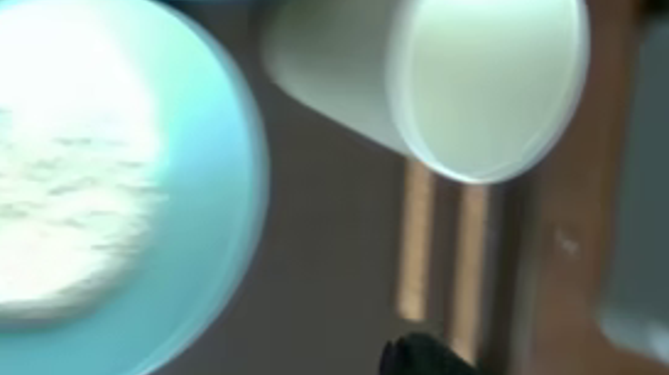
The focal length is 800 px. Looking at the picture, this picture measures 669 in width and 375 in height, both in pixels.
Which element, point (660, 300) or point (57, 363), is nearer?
point (57, 363)

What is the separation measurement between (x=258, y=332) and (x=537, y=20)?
0.16 meters

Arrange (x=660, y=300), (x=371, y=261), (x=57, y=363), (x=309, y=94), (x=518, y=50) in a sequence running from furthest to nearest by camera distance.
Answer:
1. (x=660, y=300)
2. (x=371, y=261)
3. (x=309, y=94)
4. (x=518, y=50)
5. (x=57, y=363)

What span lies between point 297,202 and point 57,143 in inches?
4.32

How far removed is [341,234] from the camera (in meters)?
0.34

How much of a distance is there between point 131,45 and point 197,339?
0.13m

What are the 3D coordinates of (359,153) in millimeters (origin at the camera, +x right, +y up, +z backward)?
(9, 14, -334)

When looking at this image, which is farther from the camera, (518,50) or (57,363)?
(518,50)

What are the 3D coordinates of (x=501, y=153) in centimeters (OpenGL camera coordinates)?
(4.9, 1.1, -25.7)

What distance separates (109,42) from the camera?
0.23 meters

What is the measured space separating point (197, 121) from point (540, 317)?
0.815ft

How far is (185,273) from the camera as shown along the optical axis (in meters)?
0.26

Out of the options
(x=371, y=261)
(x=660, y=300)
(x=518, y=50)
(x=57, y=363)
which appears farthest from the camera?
(x=660, y=300)

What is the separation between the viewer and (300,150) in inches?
12.41

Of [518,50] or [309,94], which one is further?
[309,94]

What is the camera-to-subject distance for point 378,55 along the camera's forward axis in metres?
0.23

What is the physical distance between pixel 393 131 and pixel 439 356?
0.500 feet

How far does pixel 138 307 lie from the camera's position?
0.833 feet

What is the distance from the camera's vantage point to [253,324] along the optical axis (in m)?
0.32

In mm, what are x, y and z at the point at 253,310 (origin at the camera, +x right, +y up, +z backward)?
(-33, -48, -320)

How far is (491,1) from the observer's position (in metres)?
0.24

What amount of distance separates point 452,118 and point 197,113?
0.08m

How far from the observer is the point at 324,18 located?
25.6cm
